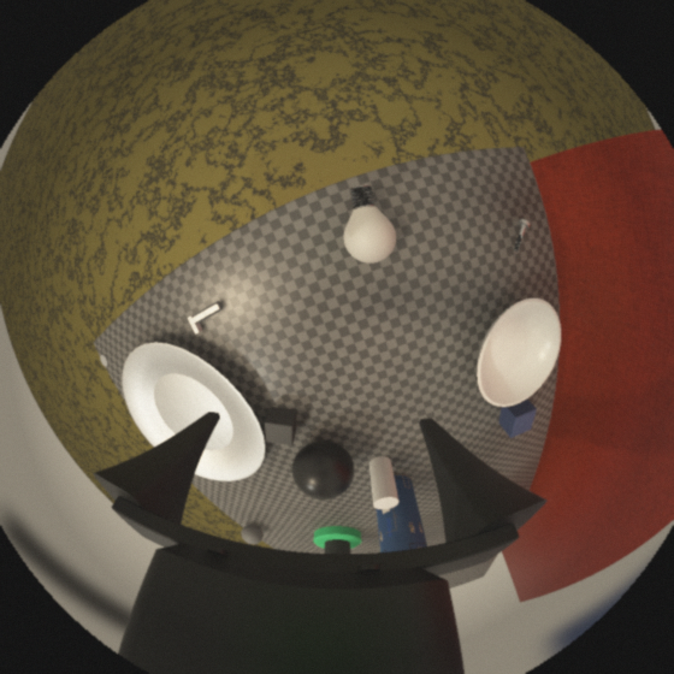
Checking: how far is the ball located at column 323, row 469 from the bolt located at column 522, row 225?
11.8 inches
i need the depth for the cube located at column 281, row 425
8.4 inches
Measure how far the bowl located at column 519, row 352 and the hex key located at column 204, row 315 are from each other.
12.8 inches
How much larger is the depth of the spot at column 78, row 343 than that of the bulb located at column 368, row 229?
31.8 inches
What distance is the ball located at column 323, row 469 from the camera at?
7.9 inches
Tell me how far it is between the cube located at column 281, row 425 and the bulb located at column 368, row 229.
7.3 inches
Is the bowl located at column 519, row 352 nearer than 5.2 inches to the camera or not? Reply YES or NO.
NO
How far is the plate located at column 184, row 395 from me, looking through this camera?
9.3 inches
